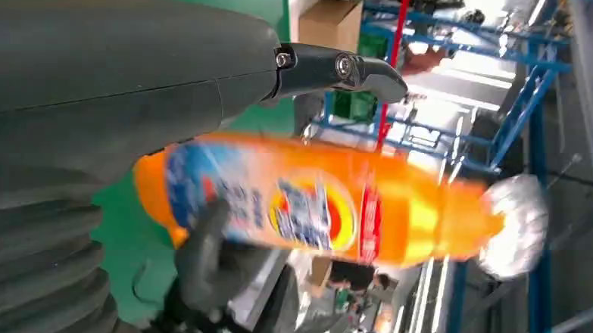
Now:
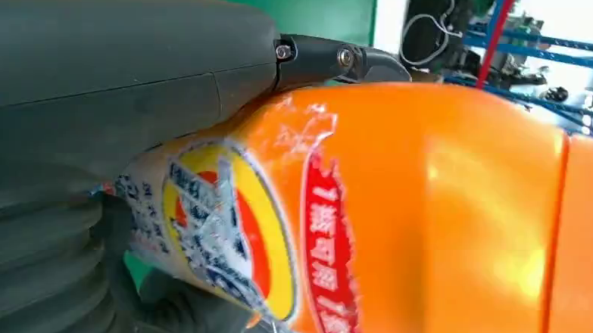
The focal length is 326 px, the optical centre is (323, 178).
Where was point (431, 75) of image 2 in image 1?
[350, 1]
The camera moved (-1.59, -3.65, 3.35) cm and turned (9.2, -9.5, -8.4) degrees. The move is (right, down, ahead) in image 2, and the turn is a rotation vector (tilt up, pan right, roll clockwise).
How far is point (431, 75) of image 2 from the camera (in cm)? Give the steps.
Match in image 1: (350, 1)
Lens distortion: small
Without the rotation = (350, 1) rotated by (-9.2, 9.5, 8.4) degrees = (423, 69)
Disparity in x = 423 − 431 = -8 px, too small to triangulate
Depth ≈ 100.2 cm
